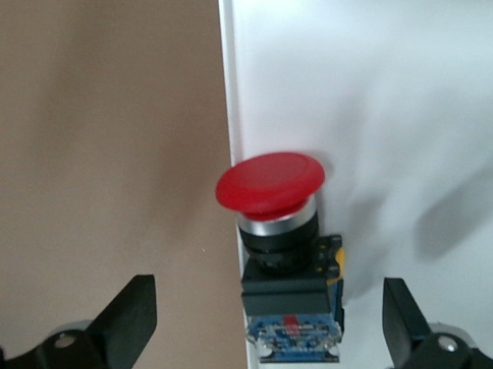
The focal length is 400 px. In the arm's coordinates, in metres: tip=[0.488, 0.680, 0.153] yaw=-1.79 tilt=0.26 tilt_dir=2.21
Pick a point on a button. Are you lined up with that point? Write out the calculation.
Button: pixel (276, 244)
Where the gripper would land: (273, 288)
Gap right in the picture ~ 0.005 m
Gap up in the picture ~ 0.026 m
Picture right, in the arm's axes = (cos(yaw), sin(yaw)) = (cos(-1.79), sin(-1.79)) = (-0.217, -0.976)
Picture up, in the arm's axes = (-sin(yaw), cos(yaw)) = (0.976, -0.217)
Move = gap right * picture right + gap up * picture up = 0.005 * (-0.217, -0.976) + 0.026 * (0.976, -0.217) = (0.024, -0.011) m
New position = tip + move = (0.488, 0.680) + (0.024, -0.011) = (0.512, 0.669) m
Length of the move = sqrt(0.024**2 + (-0.011)**2) = 0.026 m
Lined up (within 0.02 m)? 0.026 >= 0.02, so no
